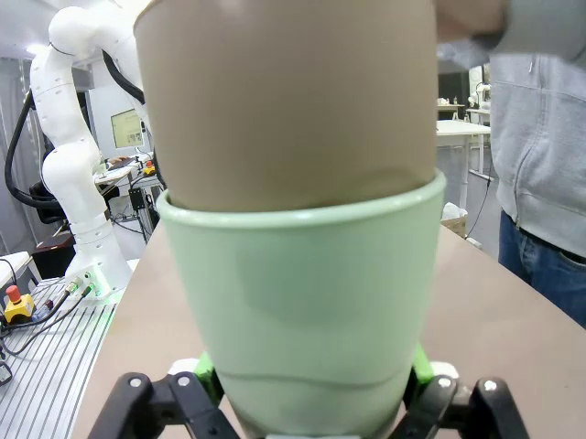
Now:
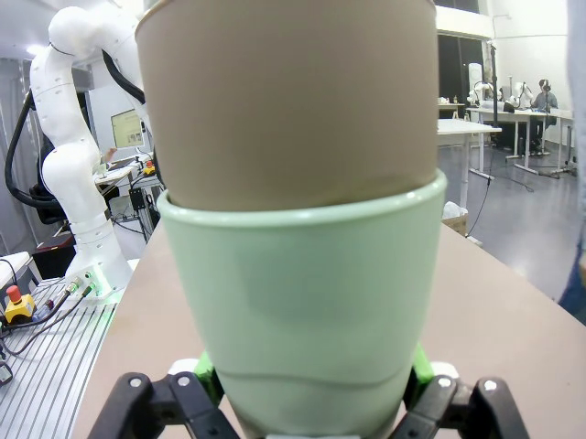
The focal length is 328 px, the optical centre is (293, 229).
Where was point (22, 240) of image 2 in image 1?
[22, 240]
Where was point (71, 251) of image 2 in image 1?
[71, 251]
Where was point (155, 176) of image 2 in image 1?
[154, 176]
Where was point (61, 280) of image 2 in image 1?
[61, 280]
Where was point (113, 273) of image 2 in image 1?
[113, 273]
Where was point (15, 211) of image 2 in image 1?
[14, 211]
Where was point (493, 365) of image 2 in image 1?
[493, 366]
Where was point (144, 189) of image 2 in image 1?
[143, 189]
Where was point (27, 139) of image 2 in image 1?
[27, 139]
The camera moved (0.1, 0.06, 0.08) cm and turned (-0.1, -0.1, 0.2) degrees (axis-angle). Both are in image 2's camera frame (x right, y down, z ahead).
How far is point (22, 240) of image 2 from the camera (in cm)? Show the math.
Same point in image 1: (22, 240)
Lens distortion: too large to triangulate
Estimated depth ≈ 312.1 cm
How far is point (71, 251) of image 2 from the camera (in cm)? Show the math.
Same point in image 1: (71, 251)
Lens distortion: too large to triangulate
Estimated depth ≈ 199.9 cm
